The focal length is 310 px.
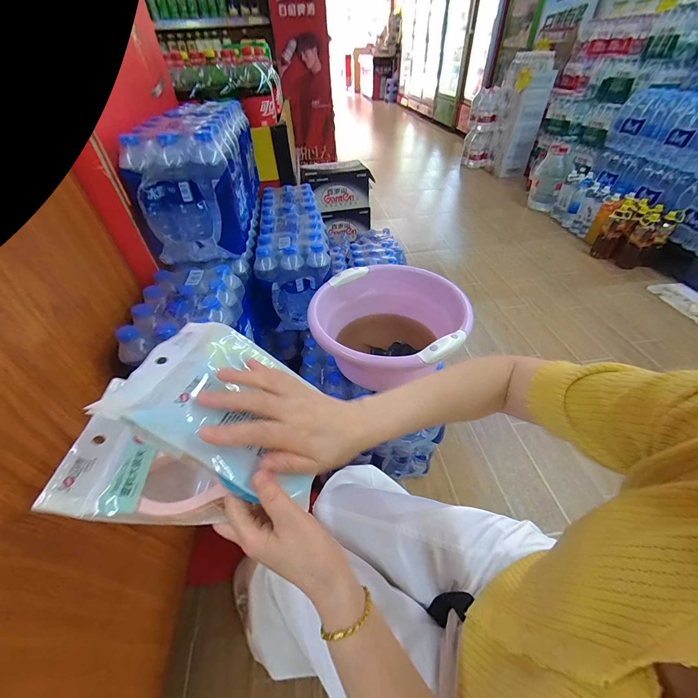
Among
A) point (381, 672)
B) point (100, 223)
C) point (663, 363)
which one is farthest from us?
point (663, 363)

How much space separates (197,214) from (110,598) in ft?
2.268

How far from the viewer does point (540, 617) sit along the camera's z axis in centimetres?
28.1

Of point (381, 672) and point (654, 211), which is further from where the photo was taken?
point (654, 211)

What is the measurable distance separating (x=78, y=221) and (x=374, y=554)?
748 mm

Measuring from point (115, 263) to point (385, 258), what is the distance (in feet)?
2.734

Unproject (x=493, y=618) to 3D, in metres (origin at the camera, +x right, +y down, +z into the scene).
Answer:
(0.151, 0.282, 0.329)

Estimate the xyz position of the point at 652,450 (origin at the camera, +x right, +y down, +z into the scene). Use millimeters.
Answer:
(231, 77, 239)

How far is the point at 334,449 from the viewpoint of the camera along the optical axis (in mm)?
295

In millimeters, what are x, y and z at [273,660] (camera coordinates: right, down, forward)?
(-117, 482, 486)

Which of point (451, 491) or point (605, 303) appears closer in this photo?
point (451, 491)

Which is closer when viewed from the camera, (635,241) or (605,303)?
(605,303)

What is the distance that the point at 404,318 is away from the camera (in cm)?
84.0

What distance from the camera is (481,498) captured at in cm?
99.7

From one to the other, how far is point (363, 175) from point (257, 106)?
2.654 feet

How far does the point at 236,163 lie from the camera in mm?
675

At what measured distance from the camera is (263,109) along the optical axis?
3.051ft

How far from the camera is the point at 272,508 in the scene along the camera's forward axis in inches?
10.04

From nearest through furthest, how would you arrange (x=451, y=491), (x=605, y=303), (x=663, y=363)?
(x=451, y=491), (x=663, y=363), (x=605, y=303)

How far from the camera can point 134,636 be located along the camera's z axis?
570mm

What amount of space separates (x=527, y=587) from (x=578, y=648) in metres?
0.092

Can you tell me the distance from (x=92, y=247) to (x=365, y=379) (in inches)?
22.19

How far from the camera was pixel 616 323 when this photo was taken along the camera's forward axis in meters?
1.567
